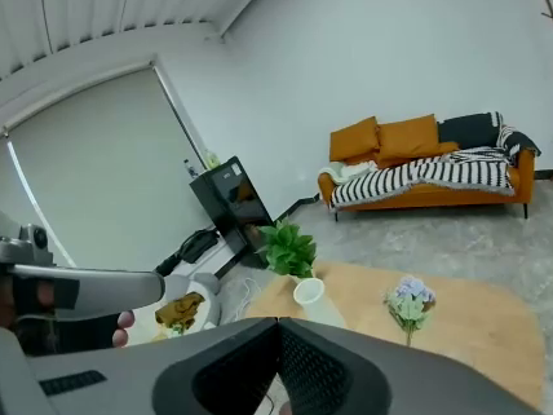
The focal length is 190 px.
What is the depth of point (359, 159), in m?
1.818
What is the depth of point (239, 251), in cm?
197.8
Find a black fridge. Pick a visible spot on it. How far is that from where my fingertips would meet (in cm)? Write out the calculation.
Where the fingertips would meet: pixel (268, 312), depth ≈ 10.7 cm
Black fridge: pixel (225, 191), depth ≈ 164.6 cm
Ahead = object depth − fingertip depth = 164.6 − 10.7 = 153.9 cm
Right of the fingertips ≈ -46.6 cm
Down from the fingertips ≈ -29.9 cm
Distance = √(ahead² + right² + down²) = √(153.9² + (-46.6)² + (-29.9)²) = 163.6 cm
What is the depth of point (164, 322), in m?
1.278
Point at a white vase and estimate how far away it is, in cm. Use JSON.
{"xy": [309, 292], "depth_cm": 48.4}
